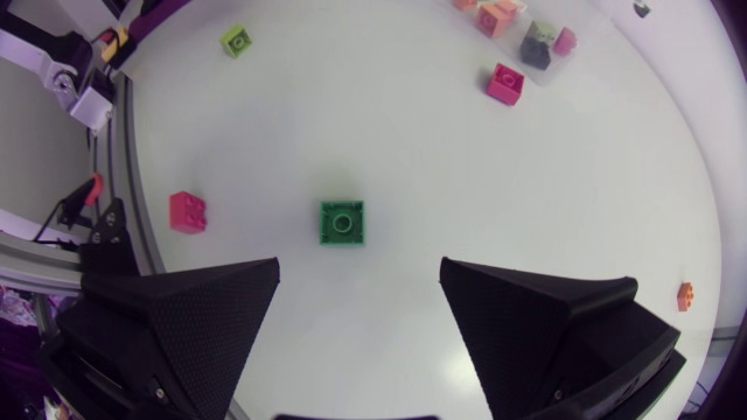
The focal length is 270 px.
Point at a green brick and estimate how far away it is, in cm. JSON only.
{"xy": [341, 214], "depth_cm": 19.9}
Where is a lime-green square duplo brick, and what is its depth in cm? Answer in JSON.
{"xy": [237, 41], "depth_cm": 26.1}
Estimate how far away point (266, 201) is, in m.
0.218
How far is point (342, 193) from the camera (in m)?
0.215
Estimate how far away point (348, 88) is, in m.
0.242
